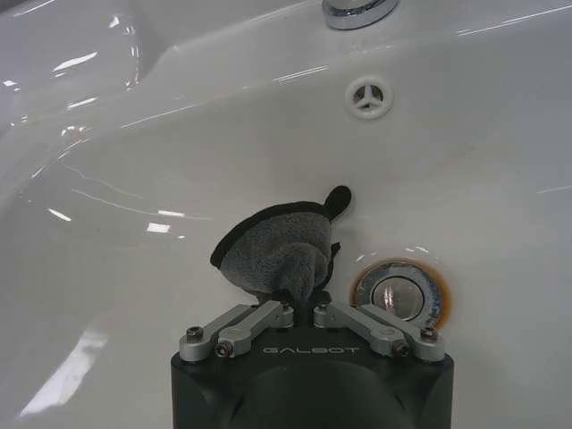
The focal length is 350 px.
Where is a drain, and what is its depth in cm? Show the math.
Location: (402, 286)
Endpoints: (361, 274), (447, 304)
Span in the image = √((447 - 361)² + (304 - 274)²) = 91 px
Actual span ≈ 6.0 cm
Depth = focal length · actual span / span in the image = 350 · 6.0 / 91 = 23.1 cm
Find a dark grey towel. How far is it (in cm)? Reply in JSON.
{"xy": [279, 249], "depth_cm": 19.7}
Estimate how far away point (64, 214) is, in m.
0.28
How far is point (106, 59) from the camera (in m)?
0.30
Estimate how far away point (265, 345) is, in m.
0.13
